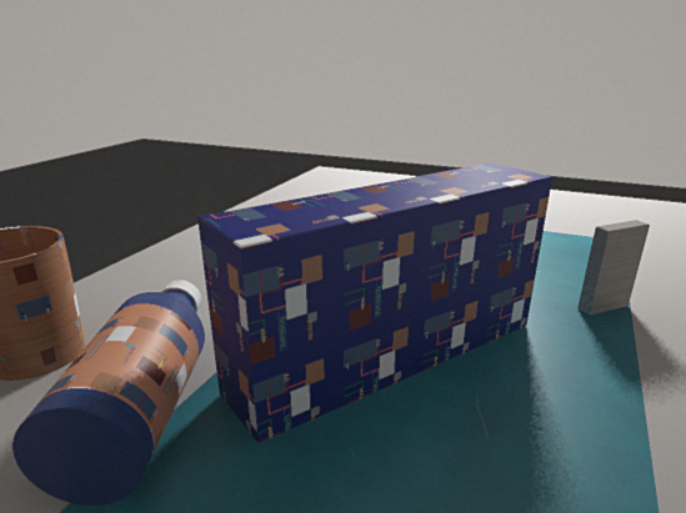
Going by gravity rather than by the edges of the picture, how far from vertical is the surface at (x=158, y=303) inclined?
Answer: 75 deg
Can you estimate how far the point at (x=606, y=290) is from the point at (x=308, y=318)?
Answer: 27.8 centimeters
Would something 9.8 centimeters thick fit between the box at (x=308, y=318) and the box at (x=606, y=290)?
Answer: no
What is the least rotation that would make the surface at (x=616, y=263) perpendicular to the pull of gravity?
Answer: 90 deg
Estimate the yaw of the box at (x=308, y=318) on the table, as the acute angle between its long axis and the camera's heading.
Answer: 55 deg
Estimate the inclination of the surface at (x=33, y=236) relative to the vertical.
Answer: 1 deg
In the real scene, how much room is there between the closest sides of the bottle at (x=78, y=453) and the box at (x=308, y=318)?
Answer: 1.3 centimeters
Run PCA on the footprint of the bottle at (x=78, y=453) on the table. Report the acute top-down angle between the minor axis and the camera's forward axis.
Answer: 89 deg
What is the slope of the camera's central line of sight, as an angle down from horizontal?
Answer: 22 deg
